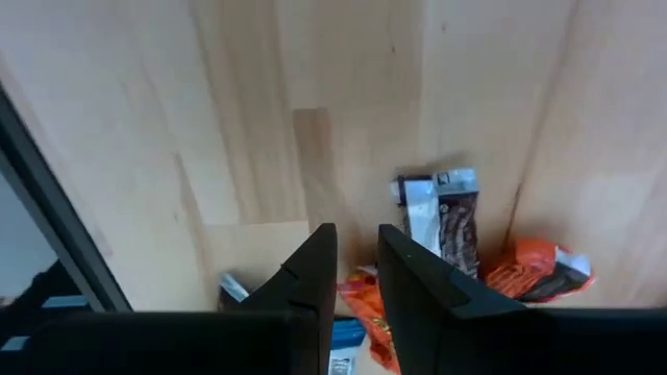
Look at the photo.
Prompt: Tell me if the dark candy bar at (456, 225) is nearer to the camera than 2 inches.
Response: Nope

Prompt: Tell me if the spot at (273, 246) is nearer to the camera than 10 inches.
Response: Yep

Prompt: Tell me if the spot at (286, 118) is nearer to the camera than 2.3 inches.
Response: Nope

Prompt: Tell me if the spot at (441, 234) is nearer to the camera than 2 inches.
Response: Nope

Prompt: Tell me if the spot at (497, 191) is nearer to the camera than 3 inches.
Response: Nope

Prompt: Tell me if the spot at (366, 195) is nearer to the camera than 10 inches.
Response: Yep

